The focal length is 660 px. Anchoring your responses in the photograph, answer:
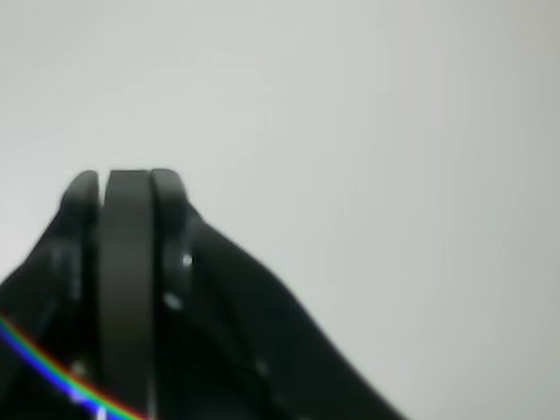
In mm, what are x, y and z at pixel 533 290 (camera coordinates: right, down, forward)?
(133, 44, 374)

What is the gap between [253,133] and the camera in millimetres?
303

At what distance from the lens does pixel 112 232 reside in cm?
9.1

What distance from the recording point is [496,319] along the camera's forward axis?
0.355m

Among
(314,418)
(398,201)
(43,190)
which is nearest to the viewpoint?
(314,418)

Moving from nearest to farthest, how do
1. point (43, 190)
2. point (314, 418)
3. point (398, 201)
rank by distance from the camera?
point (314, 418) → point (43, 190) → point (398, 201)

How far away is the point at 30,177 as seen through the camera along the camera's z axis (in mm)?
244

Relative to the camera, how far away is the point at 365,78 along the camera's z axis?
34.7 cm

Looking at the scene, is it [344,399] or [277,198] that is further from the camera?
[277,198]

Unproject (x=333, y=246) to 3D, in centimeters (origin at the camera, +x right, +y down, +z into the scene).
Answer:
(2.3, 1.7, 31.2)

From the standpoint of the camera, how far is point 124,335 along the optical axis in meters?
0.088

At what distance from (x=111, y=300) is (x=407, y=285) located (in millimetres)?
257

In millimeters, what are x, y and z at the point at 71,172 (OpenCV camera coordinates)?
(-83, -15, 252)

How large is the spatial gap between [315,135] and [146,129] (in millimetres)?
86

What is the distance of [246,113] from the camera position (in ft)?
0.995

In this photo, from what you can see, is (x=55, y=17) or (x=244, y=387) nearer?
(x=244, y=387)

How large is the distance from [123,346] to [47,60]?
202 millimetres

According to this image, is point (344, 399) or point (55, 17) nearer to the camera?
point (344, 399)

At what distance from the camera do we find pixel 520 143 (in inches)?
15.57

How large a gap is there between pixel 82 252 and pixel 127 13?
0.217 metres

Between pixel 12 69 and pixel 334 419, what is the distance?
0.229 metres

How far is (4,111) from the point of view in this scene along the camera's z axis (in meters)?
0.244

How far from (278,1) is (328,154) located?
0.257ft
